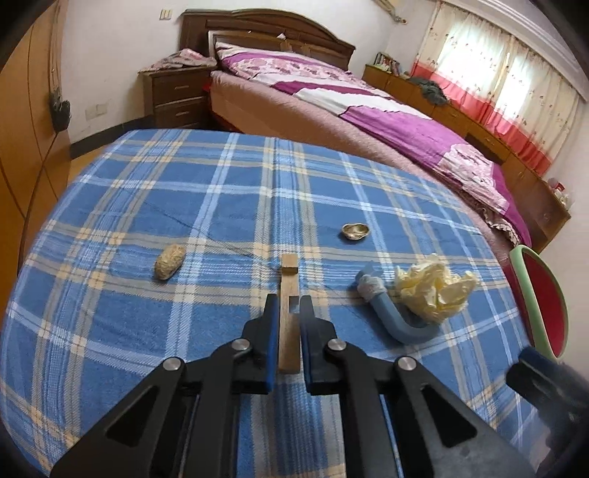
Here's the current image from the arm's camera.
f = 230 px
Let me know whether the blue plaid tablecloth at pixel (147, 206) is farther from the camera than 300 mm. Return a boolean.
false
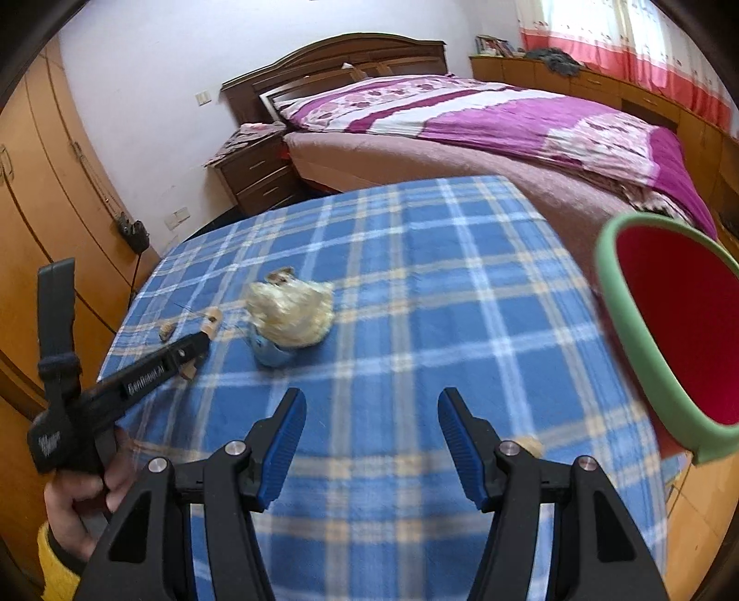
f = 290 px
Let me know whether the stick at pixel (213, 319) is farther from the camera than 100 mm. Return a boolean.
true
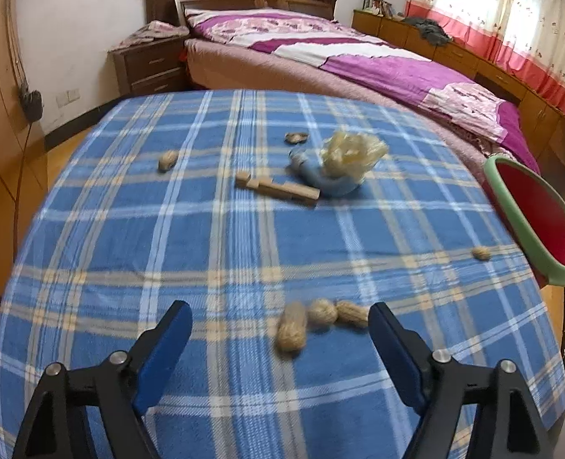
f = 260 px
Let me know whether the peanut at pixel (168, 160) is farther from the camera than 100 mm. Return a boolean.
true
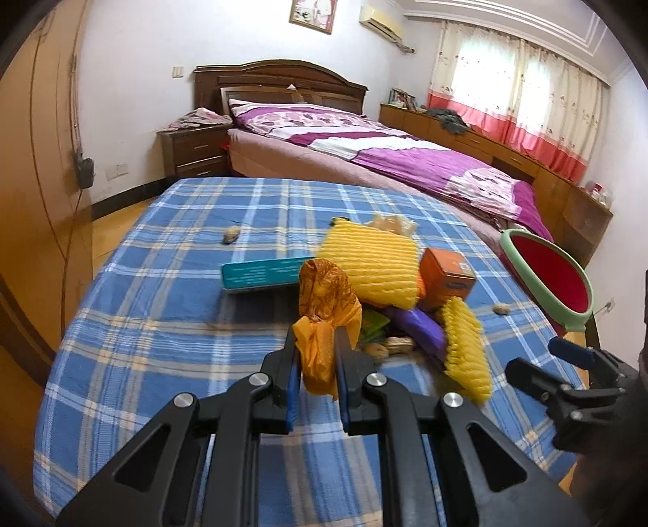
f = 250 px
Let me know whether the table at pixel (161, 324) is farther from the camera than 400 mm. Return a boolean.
false
